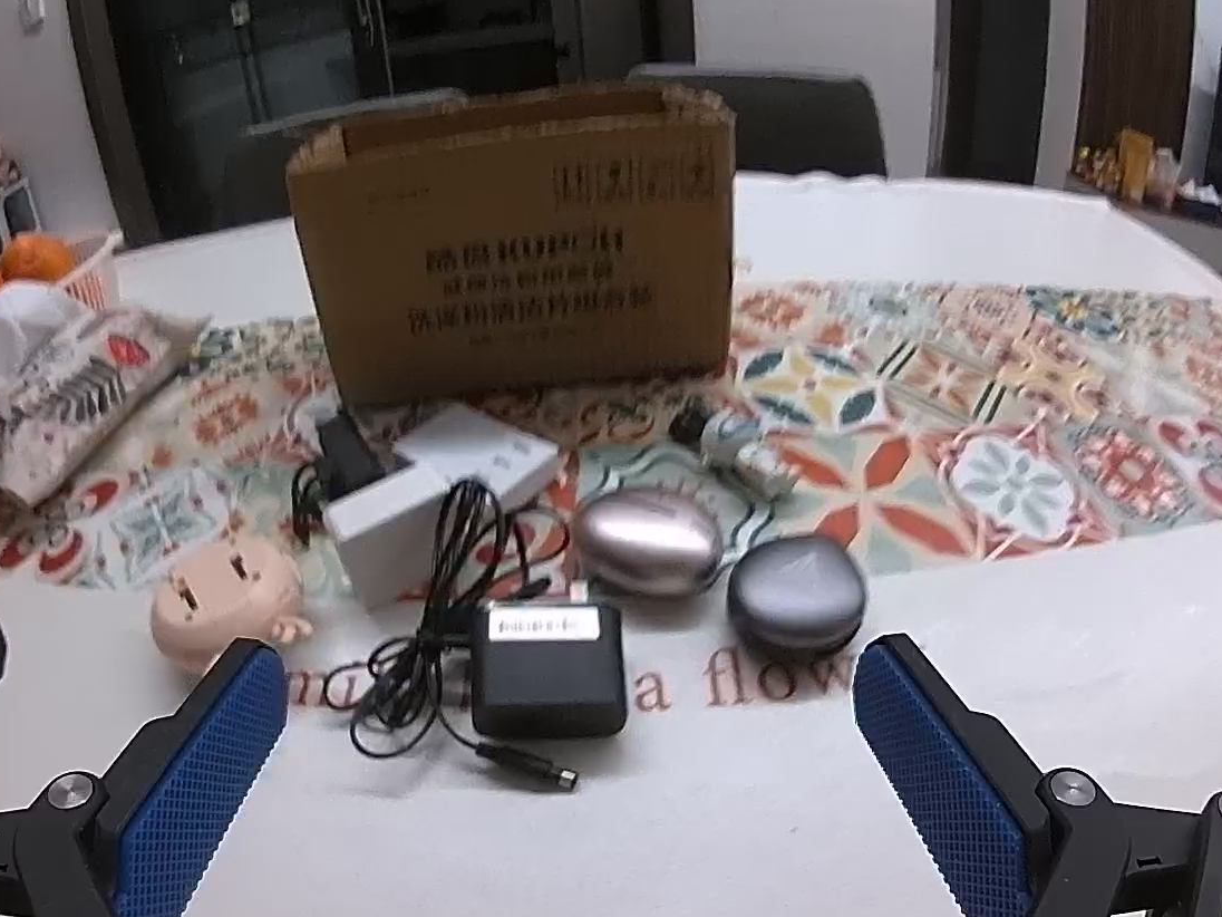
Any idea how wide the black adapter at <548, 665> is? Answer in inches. Just about 2.0 inches.
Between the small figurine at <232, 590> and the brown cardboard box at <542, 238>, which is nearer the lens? The small figurine.
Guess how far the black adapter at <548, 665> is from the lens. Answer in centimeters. Around 22.0 centimeters.
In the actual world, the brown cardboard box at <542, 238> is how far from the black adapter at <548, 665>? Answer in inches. Best guess: 8.4 inches.
